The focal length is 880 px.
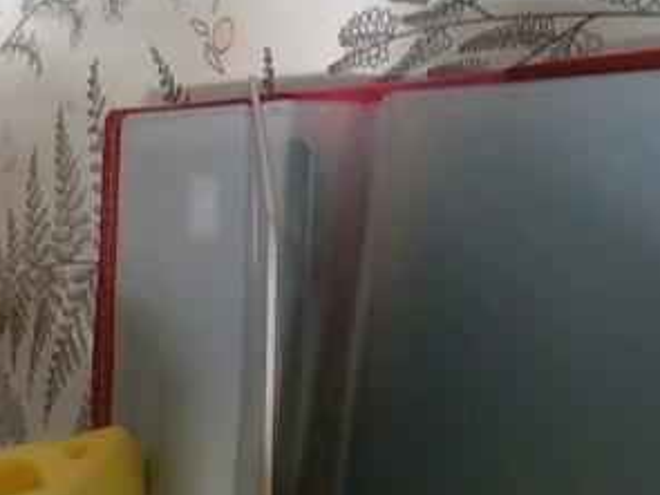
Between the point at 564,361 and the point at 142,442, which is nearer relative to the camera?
the point at 564,361

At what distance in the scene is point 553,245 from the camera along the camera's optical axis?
109 millimetres

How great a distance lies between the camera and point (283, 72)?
0.159 m

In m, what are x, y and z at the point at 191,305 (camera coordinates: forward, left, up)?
(0.160, 0.026, -0.011)

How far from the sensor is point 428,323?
0.399ft

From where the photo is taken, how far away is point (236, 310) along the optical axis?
151 mm

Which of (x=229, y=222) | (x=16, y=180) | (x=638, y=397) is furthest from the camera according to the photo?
(x=16, y=180)

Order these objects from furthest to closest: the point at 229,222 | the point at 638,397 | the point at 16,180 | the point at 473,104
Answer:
the point at 16,180, the point at 229,222, the point at 473,104, the point at 638,397

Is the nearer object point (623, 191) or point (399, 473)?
point (623, 191)

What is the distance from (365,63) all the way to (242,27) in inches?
1.47

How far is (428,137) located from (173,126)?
62 mm

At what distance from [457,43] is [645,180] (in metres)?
0.040

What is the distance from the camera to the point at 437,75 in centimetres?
13.2

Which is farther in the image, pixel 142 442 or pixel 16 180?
pixel 16 180

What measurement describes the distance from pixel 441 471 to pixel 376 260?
31mm

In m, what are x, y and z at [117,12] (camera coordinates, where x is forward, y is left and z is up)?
(0.210, 0.052, 0.058)

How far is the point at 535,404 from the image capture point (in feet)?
0.357

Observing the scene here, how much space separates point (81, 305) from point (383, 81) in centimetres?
10.6

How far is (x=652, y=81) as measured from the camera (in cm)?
10.2

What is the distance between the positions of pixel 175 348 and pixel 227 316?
17 millimetres

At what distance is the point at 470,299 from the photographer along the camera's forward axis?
117 mm

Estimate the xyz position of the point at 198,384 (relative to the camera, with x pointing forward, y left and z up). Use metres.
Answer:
(0.158, 0.024, -0.025)

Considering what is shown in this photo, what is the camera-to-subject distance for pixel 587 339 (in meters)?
0.105
